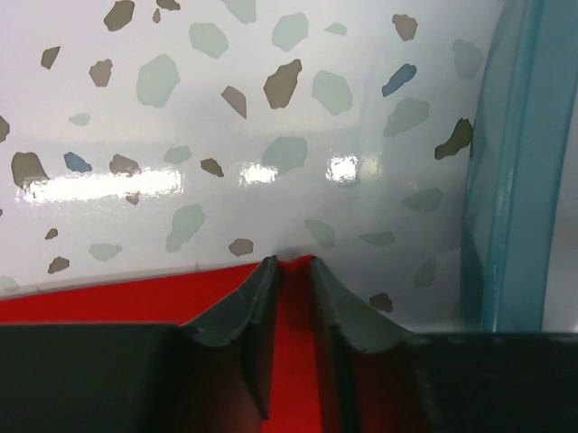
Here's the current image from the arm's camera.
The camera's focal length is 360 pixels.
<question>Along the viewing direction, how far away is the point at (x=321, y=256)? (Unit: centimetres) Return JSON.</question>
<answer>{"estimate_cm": 15.3}</answer>
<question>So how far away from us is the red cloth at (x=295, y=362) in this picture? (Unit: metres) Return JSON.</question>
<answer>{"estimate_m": 0.158}</answer>
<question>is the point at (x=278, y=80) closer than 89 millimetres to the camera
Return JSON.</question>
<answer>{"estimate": false}</answer>
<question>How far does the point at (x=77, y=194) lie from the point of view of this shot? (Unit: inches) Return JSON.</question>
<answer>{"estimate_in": 5.8}</answer>
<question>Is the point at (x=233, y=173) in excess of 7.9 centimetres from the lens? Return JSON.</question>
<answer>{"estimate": true}</answer>
